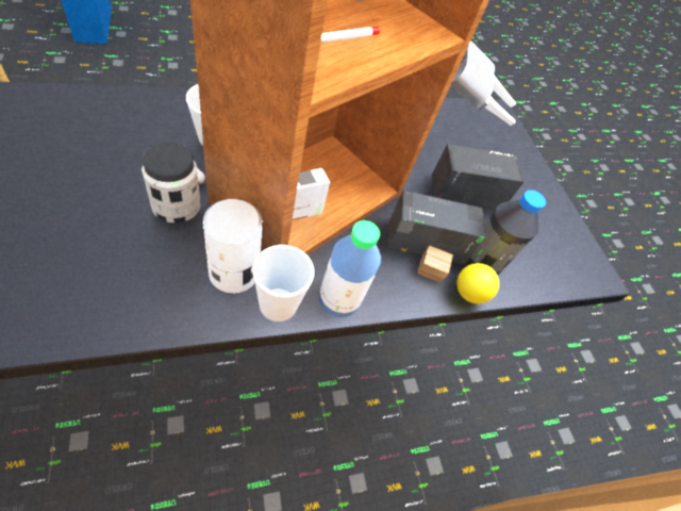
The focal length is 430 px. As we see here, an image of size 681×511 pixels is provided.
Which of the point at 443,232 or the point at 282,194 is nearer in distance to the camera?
the point at 282,194

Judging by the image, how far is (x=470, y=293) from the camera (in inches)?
23.91

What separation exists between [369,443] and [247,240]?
2.658 feet

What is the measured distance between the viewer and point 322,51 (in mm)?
436

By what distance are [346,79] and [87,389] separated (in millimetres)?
1010

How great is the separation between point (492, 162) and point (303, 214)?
332 mm

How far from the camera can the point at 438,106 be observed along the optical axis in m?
0.59

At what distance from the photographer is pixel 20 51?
1.66 m

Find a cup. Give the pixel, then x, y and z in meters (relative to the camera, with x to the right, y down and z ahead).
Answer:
(282,278), at (-0.077, 0.030, 0.571)

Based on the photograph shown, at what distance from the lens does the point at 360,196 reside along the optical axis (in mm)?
701

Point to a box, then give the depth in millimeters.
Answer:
(476, 177), 700 millimeters

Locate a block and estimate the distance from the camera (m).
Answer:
(435, 264), 0.633 m

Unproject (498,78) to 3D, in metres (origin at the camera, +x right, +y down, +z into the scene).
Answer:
(0.827, -0.928, 2.244)

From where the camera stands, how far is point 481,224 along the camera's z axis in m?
0.64

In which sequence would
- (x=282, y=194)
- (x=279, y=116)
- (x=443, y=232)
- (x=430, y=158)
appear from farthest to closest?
(x=430, y=158) → (x=443, y=232) → (x=282, y=194) → (x=279, y=116)

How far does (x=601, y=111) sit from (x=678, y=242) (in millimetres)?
852

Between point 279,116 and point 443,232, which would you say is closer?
point 279,116

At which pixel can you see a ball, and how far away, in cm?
[478, 283], 60.0 cm

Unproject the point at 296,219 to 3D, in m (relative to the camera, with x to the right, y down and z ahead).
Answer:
(-0.067, -0.054, 0.648)

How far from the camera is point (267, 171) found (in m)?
0.47

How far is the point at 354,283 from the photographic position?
512mm
